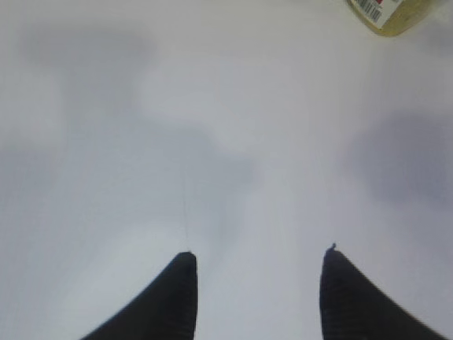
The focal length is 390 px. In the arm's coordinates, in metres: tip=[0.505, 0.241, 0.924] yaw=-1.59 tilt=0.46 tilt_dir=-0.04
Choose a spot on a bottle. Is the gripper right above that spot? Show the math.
Bottle: at (388, 17)
Going straight down, the gripper lands at: (253, 241)
Error right in the image: about 0.090 m
Error up in the image: about 0.152 m
Image right, in the arm's axes = (cos(yaw), sin(yaw)) = (cos(-1.59), sin(-1.59)) = (-0.019, -1.000)
Image up, in the arm's axes = (-sin(yaw), cos(yaw)) = (1.000, -0.019)
Move = error right * image right + error up * image up = 0.090 * (-0.019, -1.000) + 0.152 * (1.000, -0.019) = (0.150, -0.093) m
New position = tip + move = (0.505, 0.241) + (0.150, -0.093) = (0.655, 0.148) m
Distance to move = sqrt(0.150^2 + (-0.093)^2) = 0.176 m
Lined up (within 0.02 m)? 0.176 >= 0.02, so no
